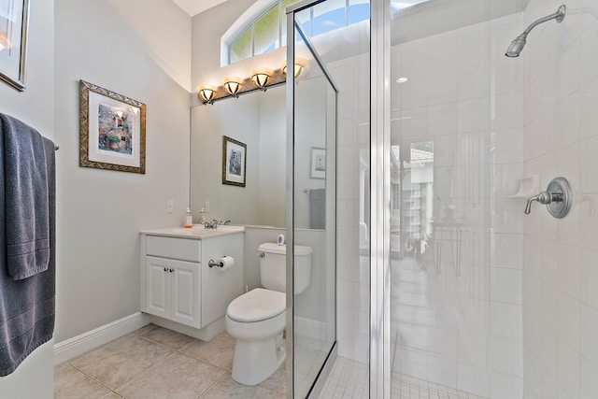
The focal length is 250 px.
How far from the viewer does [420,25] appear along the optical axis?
131 cm

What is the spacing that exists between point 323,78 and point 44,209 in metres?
1.41

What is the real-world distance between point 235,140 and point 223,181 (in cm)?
40

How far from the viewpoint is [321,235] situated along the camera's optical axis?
4.82 ft

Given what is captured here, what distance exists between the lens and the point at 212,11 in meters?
2.48

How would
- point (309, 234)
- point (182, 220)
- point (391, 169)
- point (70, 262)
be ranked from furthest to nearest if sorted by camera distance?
point (182, 220)
point (70, 262)
point (309, 234)
point (391, 169)

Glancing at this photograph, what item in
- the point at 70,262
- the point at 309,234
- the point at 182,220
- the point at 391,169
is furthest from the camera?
the point at 182,220

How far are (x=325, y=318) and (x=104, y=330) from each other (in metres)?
1.64

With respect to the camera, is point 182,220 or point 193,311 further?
point 182,220

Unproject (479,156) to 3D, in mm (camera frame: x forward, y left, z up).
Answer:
(1221, -891, 212)

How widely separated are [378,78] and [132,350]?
2.28 m

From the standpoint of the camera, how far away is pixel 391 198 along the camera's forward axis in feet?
3.63

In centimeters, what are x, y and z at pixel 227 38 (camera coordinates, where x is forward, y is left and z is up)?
(248, 72, 161)

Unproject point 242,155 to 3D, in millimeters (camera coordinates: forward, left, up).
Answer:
(2252, 514, 399)

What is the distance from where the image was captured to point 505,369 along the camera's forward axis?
46.6 inches

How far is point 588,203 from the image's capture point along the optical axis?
762 millimetres

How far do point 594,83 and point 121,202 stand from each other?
2594mm

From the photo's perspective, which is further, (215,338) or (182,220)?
(182,220)

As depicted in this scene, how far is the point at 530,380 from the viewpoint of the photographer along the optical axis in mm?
1098

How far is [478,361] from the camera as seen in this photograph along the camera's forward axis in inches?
48.7

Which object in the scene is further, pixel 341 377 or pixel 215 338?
pixel 215 338

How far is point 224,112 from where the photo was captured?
2.38m

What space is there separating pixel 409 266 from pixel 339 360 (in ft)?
2.41
